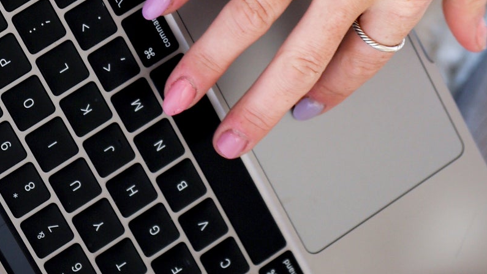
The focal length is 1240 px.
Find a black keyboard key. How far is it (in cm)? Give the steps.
Position in the image: (230, 184)
Edges: (187, 108), (271, 255)
Size in the image = √((271 - 187)² + (255 - 108)²) = 169 px
Physical size ≈ 7.2 cm
Distance from the camera = focal length · physical size / size in the image = 1240 · 7.2 / 169 = 52.8 cm
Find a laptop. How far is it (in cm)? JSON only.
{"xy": [122, 198], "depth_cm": 50.8}
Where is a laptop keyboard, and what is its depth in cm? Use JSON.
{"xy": [101, 186], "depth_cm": 50.4}
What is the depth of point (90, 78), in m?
0.50
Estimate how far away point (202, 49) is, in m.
0.50
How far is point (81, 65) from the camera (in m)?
0.50
